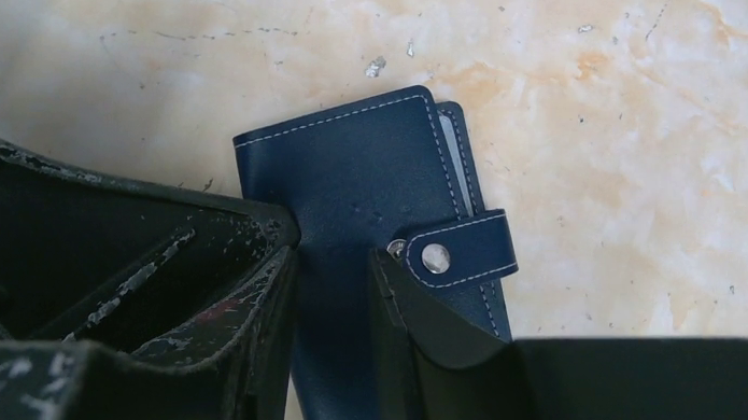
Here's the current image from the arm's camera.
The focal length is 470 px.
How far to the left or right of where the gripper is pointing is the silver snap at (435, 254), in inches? 1.3 in right
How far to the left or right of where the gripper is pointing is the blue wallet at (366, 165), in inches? 0.4 in right
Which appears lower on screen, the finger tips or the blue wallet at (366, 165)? the finger tips
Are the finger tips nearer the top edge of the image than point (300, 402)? yes
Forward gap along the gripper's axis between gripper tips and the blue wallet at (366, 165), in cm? 2.5 cm
